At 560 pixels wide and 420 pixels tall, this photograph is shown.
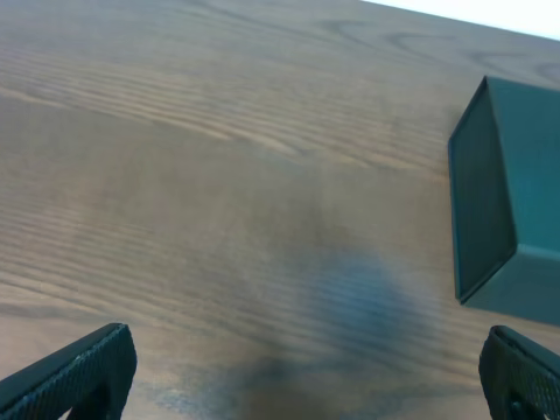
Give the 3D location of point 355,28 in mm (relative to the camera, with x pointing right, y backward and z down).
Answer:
(102, -504, -245)

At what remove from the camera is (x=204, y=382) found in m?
0.233

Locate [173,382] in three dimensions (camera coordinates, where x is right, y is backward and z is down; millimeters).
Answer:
(-64, -232, 104)

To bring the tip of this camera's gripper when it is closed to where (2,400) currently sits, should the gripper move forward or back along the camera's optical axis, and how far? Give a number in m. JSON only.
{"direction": "back", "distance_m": 0.033}

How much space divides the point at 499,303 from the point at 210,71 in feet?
1.170

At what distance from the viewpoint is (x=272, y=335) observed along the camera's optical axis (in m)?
0.252

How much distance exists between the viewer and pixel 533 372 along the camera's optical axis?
0.069 meters

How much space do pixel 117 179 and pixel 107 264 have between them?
80 mm

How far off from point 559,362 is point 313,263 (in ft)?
0.722

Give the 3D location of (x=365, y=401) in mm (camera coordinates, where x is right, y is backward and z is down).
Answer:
(53, -230, 119)

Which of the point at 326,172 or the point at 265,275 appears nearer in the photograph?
the point at 265,275

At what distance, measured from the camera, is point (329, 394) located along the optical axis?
0.758 ft

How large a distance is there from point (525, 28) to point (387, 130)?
0.378 meters

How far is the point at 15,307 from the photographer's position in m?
0.254

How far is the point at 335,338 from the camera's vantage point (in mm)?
252

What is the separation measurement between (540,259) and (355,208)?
0.144 m

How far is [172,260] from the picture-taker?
11.03 inches

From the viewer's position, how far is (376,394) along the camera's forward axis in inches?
9.15

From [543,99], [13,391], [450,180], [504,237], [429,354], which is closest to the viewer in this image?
[13,391]

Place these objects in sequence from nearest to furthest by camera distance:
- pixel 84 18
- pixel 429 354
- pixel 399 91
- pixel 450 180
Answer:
pixel 429 354
pixel 450 180
pixel 399 91
pixel 84 18

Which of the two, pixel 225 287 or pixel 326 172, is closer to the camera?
pixel 225 287

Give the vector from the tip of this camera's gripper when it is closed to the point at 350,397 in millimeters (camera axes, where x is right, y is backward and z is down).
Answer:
(38, -136, 82)

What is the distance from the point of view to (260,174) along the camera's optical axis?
0.335m

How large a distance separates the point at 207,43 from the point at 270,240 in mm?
281

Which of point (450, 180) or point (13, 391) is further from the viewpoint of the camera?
point (450, 180)

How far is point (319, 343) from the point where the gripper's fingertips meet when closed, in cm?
16.6

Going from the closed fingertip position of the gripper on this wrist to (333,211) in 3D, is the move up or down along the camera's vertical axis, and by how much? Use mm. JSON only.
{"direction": "up", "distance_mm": 33}
